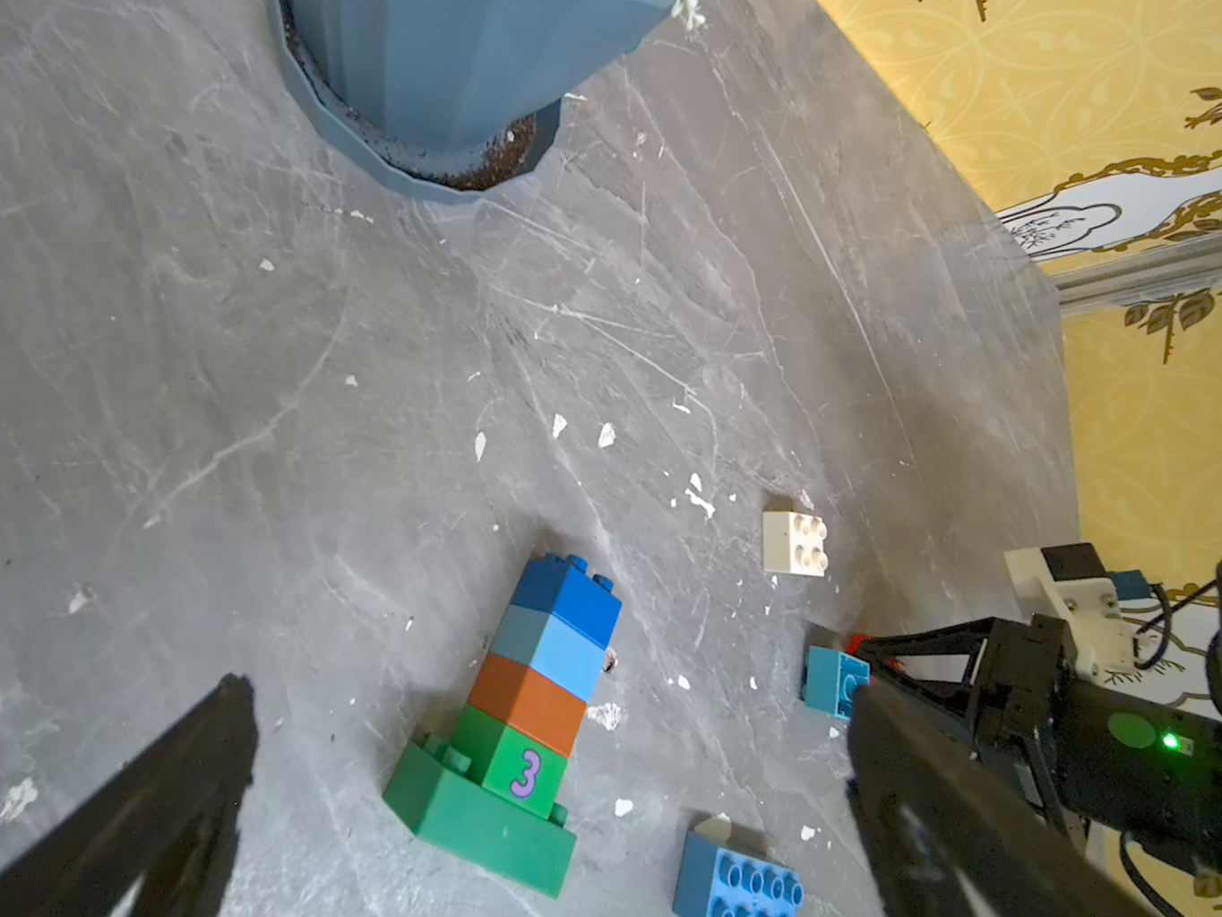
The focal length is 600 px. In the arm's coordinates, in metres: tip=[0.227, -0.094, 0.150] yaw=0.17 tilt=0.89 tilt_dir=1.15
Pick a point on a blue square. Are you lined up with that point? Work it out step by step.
Blue square: at (558, 588)
Spot straight below the gripper: (308, 615)
Offset right in the picture ~ 0.087 m
Offset up in the picture ~ 0.005 m
Picture right, in the arm's axes = (cos(yaw), sin(yaw)) = (cos(0.17), sin(0.17)) = (0.986, 0.169)
Picture up, in the arm's axes = (-sin(yaw), cos(yaw)) = (-0.169, 0.986)
Move = offset right * picture right + offset up * picture up = 0.087 * (0.986, 0.169) + 0.005 * (-0.169, 0.986) = (0.085, 0.020) m
Goal = tip + move = (0.227, -0.094) + (0.085, 0.020) = (0.312, -0.074) m
Distance to move = sqrt(0.085**2 + 0.020**2) = 0.087 m
Lined up (within 0.02 m)? 0.087 >= 0.02, so no
